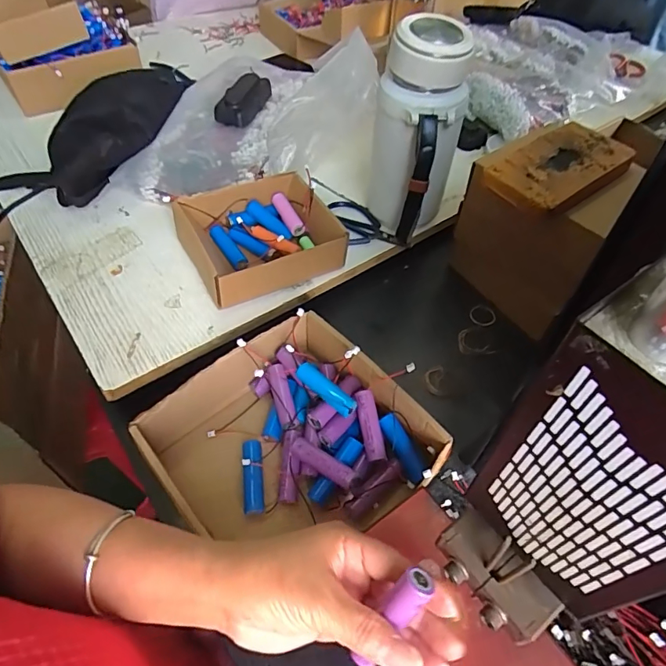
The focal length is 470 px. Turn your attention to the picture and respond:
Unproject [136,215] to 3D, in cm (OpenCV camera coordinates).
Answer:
(-26.2, -15.6, 63.1)

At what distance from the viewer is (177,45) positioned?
1025 mm

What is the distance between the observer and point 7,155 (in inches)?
28.56

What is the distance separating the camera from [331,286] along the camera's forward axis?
57.2 cm

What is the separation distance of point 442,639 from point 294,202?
0.50 meters

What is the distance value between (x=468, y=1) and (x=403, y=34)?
655 mm

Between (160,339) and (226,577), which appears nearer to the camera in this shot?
(226,577)

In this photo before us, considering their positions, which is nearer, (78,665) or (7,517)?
(78,665)

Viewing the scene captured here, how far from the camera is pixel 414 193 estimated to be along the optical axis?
0.54 m

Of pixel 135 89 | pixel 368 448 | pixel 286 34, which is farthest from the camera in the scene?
pixel 286 34

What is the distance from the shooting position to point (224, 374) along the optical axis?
18.23 inches

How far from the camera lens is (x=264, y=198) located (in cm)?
59.9

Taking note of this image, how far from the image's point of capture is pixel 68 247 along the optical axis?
588mm

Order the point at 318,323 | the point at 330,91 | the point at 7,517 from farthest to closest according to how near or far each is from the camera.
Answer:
the point at 330,91 → the point at 318,323 → the point at 7,517

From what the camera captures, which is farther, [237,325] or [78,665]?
[237,325]

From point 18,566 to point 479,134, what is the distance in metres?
0.77

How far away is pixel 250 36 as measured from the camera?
1.00m

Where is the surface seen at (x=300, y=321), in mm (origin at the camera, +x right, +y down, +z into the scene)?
(-33, -12, 481)

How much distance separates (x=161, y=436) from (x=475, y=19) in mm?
952

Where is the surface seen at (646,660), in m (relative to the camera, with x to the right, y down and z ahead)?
(0.211, 0.221, 0.319)

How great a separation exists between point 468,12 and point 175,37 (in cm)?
61.7

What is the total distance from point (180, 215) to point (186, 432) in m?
0.27

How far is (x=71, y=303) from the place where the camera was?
20.91 inches
